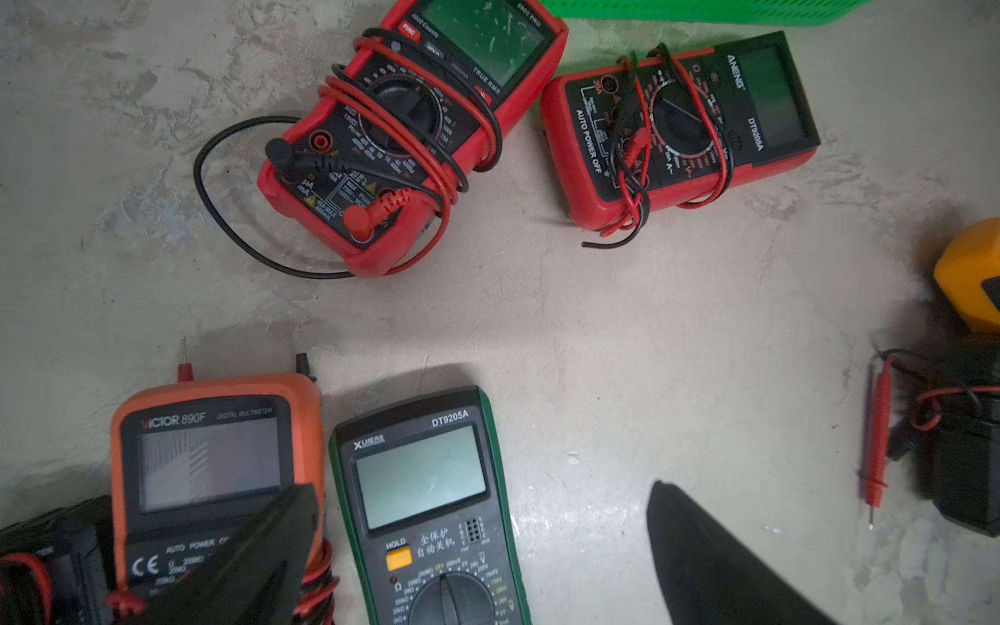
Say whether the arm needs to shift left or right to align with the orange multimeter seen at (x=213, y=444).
Left.
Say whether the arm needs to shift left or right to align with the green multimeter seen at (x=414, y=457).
Left.
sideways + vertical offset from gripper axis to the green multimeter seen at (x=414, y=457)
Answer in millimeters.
Left by 35 millimeters, down by 60 millimeters.
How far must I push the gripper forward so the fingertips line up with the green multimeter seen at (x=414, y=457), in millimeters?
Approx. 65 millimeters.
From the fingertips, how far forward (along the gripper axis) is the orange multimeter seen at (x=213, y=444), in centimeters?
Approx. 4.8 centimeters.
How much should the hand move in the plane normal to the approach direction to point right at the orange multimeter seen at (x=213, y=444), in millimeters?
Left by 117 millimeters, down by 32 millimeters.
